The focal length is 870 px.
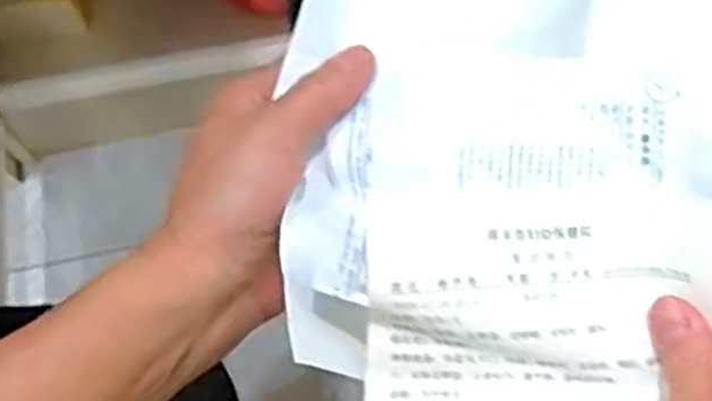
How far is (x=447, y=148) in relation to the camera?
0.354m

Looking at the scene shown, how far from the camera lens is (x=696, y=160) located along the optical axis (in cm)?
37.3

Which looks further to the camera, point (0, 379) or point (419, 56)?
point (419, 56)

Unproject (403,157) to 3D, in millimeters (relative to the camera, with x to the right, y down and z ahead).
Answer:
(20, -17, 358)

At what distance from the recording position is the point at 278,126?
1.121 ft

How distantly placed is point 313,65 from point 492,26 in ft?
0.256

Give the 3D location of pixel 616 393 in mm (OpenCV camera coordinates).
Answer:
(99, 73, 318)

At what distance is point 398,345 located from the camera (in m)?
0.319

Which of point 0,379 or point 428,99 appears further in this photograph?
point 428,99

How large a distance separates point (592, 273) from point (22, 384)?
0.696ft

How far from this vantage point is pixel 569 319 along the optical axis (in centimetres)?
31.2

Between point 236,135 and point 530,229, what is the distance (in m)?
0.118

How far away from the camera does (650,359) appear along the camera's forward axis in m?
0.318

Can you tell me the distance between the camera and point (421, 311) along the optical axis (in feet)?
1.000

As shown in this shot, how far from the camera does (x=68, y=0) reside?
0.877m

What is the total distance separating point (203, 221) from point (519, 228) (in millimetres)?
117

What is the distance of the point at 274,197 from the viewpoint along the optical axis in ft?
1.104

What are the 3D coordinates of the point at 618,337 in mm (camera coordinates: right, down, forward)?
(99, 52, 316)

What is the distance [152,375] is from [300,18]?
153 millimetres

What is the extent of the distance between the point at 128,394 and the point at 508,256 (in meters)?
0.151
